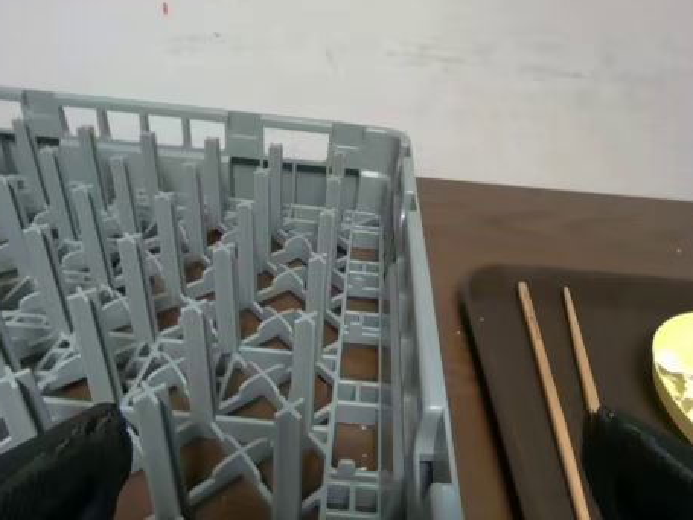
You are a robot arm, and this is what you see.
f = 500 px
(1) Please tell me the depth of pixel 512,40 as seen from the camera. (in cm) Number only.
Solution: 52.7
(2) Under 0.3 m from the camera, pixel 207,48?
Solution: No
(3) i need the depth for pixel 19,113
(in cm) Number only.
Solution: 47.1
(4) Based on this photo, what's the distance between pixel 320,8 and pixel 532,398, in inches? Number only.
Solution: 16.9
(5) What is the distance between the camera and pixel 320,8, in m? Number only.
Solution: 0.516
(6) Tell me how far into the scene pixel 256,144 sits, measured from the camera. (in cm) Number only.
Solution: 45.6
